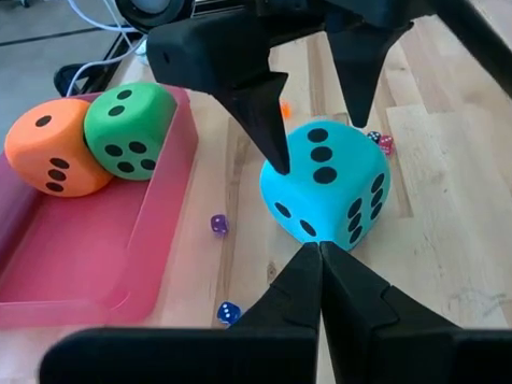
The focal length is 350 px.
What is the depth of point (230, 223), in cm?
33.6
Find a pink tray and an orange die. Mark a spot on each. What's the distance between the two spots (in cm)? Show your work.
Pink tray: pixel (71, 267), depth ≈ 33.3 cm
Orange die: pixel (50, 148), depth ≈ 33.6 cm
Gap in the image plane ≈ 11.7 cm
Depth gap = 33.6 - 33.3 = 0.3 cm
Total distance = √(gap in the image plane² + depth gap²) = √(11.7² + 0.3²) = 11.7 cm
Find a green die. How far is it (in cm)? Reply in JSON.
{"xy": [132, 129], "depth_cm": 33.8}
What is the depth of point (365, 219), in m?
0.28
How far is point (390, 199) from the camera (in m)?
0.32
